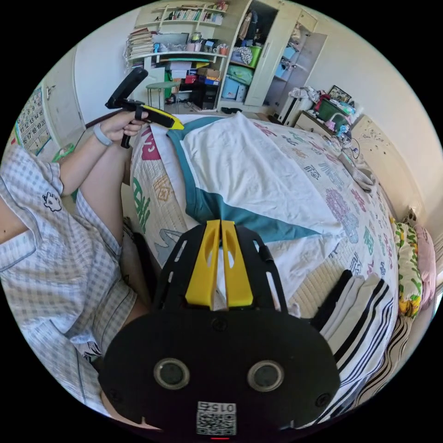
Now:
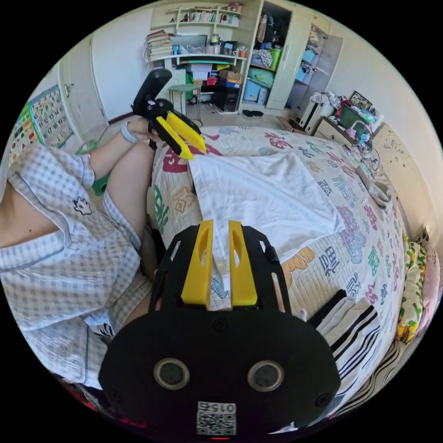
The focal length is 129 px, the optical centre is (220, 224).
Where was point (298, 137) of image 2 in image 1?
[280, 127]
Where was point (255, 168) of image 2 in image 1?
[243, 152]
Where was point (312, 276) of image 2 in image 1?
[315, 260]
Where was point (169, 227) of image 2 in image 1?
[152, 221]
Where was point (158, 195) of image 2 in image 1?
[138, 188]
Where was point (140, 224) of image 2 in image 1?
[120, 226]
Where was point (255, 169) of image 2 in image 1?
[243, 152]
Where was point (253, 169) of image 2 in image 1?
[241, 153]
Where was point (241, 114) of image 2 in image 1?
[219, 112]
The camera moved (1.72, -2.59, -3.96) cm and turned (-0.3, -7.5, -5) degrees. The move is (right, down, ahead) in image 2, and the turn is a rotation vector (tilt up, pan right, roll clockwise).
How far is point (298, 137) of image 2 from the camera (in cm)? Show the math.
Same point in image 1: (280, 127)
Lens distortion: too large to triangulate
Depth by eye ≈ 53.4 cm
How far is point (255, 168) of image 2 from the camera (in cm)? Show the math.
Same point in image 1: (243, 152)
Lens distortion: too large to triangulate
Depth by eye ≈ 32.5 cm
